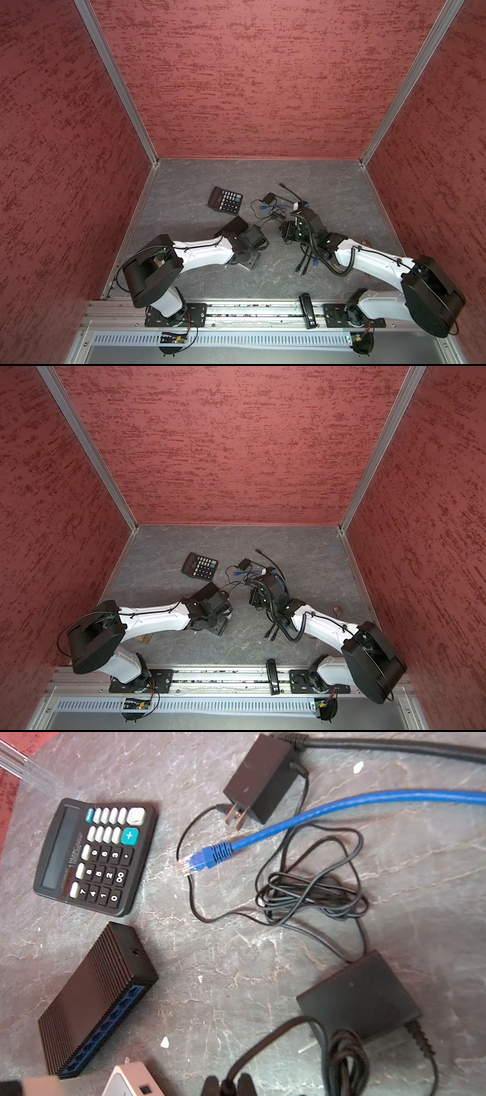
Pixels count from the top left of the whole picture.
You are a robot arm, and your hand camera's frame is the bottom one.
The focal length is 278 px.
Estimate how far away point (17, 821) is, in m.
0.55
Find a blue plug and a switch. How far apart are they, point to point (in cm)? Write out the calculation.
Blue plug: at (204, 857), depth ~ 21.1 cm
Switch: at (89, 1000), depth ~ 25.6 cm
Difference in the image plane ~ 15.7 cm
Depth difference = 25.6 - 21.1 = 4.5 cm
Straight-line distance = sqrt(difference in the image plane**2 + depth difference**2) = sqrt(15.7**2 + 4.5**2) = 16.3 cm
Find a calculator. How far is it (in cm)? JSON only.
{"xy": [95, 856], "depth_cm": 31.3}
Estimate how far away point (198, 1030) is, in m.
0.22
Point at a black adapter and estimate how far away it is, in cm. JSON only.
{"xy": [359, 996], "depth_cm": 13.9}
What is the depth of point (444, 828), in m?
0.15
